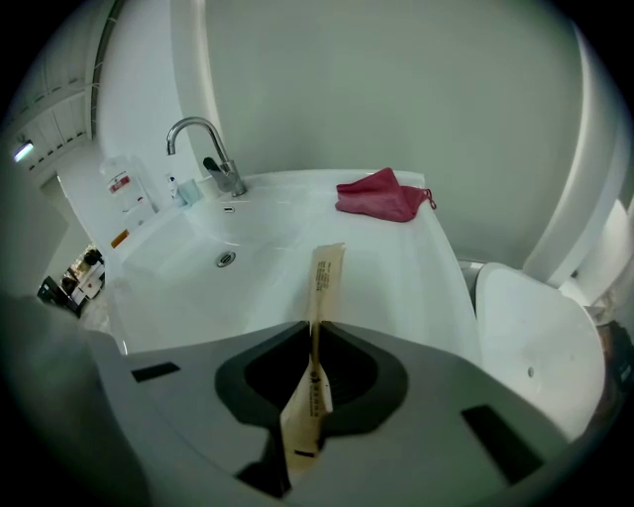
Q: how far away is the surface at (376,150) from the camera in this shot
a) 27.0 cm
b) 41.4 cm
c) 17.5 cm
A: b)
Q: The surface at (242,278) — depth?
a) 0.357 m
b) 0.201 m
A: a)
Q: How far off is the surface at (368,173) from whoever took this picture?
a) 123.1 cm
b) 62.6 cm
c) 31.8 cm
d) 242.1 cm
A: c)
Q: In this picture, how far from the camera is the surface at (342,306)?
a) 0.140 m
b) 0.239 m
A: a)
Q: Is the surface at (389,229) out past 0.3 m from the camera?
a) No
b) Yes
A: a)
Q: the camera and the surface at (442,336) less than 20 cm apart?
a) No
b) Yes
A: b)
